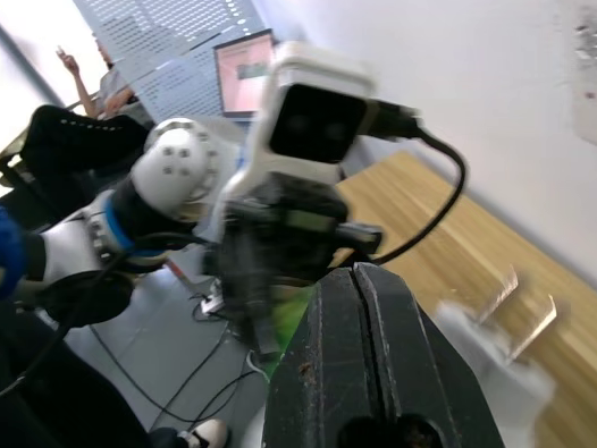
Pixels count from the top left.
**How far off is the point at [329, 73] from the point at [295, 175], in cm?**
5.2 cm

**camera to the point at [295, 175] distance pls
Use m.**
0.216 m

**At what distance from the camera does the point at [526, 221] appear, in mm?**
449 mm

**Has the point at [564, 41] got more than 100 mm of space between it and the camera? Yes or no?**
Yes

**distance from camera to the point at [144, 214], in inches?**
11.9 in

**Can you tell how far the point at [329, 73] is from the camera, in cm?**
18.5 cm

